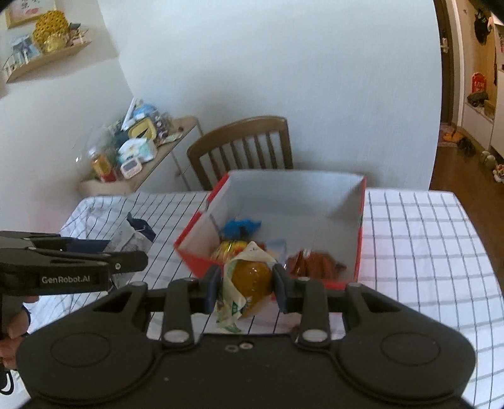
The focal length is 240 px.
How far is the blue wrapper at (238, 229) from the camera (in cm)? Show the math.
Actual span ≈ 7.2 cm
Edges: (220, 229), (258, 229)
Span in the image = 258 - 220 = 38 px
Distance = focal length * actual span / span in the image = 240 * 7.2 / 38 = 45.5 cm
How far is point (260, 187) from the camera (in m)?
0.482
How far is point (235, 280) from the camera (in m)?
0.119
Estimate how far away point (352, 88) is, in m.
0.866
